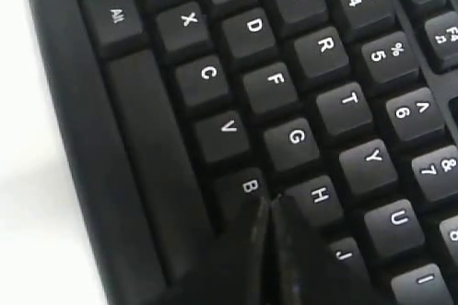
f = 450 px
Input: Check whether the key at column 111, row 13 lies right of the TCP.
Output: Nope.
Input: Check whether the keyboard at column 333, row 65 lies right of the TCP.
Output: Yep.
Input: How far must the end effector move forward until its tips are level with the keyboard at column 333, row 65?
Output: Approximately 0.039 m.
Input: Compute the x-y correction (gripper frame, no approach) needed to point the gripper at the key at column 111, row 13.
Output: Left 0.050 m, up 0.056 m.
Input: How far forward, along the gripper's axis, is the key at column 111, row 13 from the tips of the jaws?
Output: Approximately 0.052 m.
